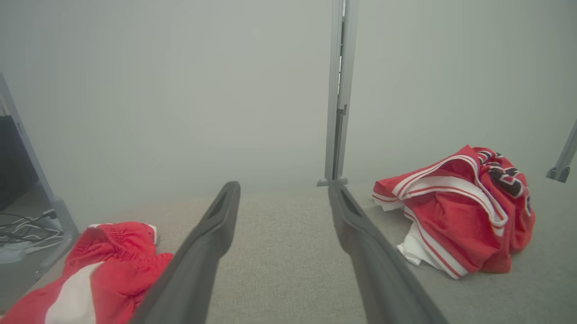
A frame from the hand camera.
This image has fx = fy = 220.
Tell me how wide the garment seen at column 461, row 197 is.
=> 0.154 meters
